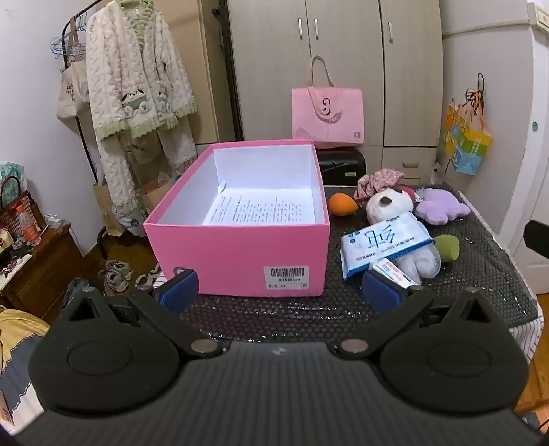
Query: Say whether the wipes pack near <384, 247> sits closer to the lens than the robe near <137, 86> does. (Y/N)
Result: Y.
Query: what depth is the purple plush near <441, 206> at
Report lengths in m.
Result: 0.381m.
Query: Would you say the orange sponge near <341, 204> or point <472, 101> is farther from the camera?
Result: Point <472, 101>.
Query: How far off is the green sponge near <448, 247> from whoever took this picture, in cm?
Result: 29.9cm.
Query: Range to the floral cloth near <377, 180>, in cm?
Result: 41.8cm.
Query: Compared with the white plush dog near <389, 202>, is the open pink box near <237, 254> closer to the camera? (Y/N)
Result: Y.
